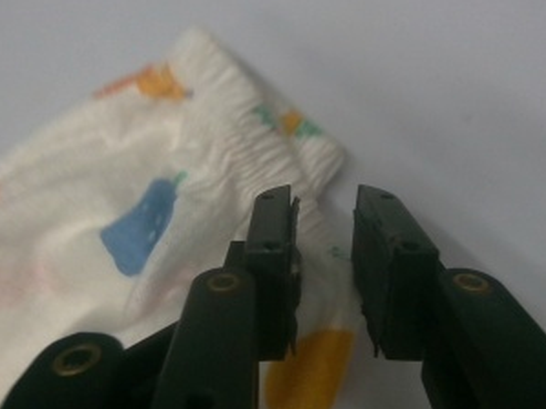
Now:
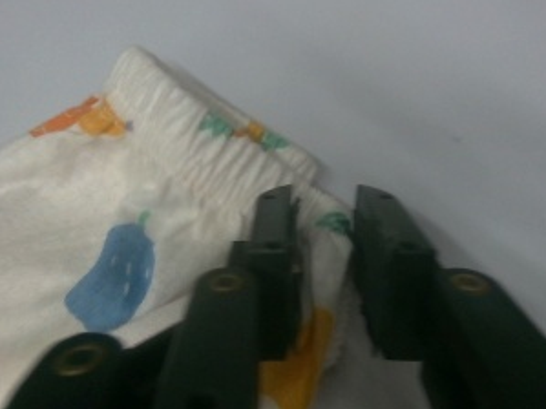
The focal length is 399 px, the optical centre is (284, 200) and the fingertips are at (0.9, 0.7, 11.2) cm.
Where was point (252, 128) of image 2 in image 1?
[291, 116]
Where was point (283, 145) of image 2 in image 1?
[317, 134]
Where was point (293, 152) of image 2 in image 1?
[325, 142]
